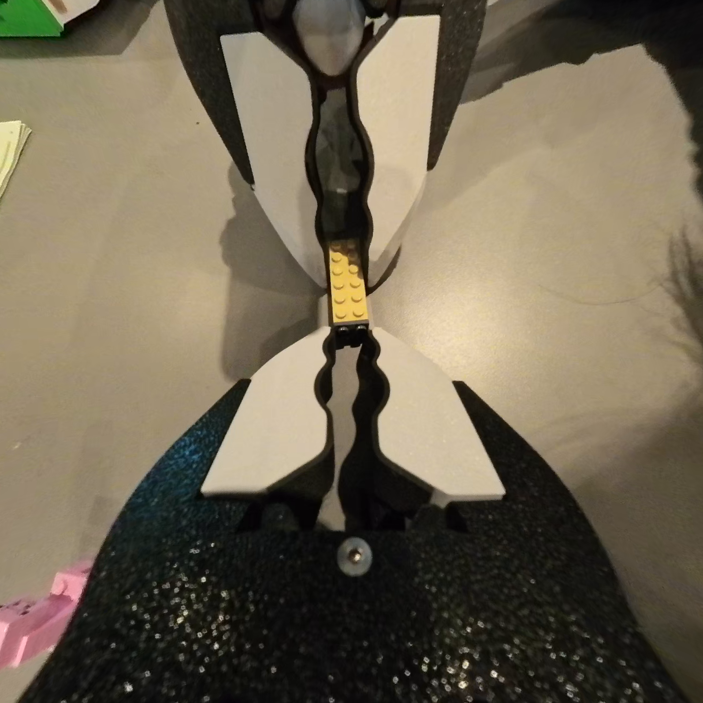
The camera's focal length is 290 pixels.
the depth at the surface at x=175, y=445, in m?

The depth is 0.073 m.

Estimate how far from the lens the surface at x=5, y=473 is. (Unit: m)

Somewhere near 0.143 m.

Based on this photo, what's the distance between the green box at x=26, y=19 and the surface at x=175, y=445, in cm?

Looks like 37.1 cm.

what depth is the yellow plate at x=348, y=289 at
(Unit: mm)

Somewhere near 141 mm.

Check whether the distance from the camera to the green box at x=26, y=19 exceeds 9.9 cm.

Yep.

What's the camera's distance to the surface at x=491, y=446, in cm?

7.4 cm.

